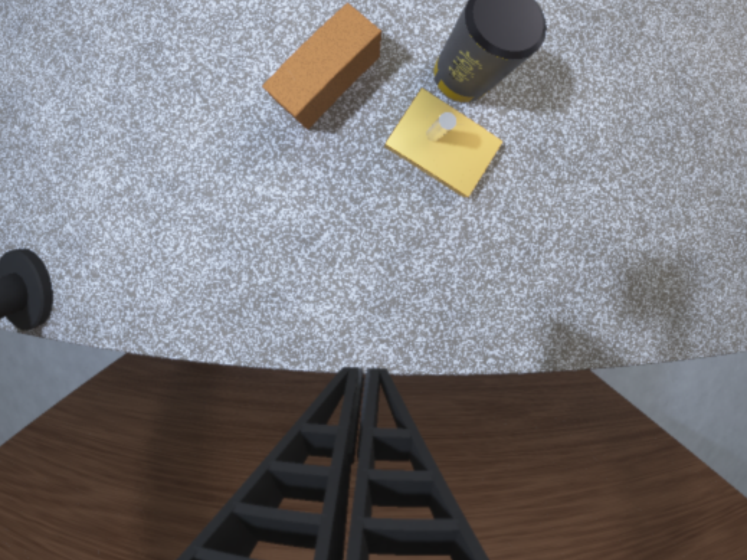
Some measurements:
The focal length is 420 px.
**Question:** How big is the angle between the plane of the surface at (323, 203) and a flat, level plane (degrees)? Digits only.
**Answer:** 0

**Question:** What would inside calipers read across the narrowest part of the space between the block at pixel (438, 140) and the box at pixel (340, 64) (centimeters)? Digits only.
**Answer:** 5

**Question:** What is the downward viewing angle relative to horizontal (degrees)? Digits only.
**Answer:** 79

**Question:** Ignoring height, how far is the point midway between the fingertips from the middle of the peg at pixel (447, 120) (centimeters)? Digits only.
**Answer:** 11

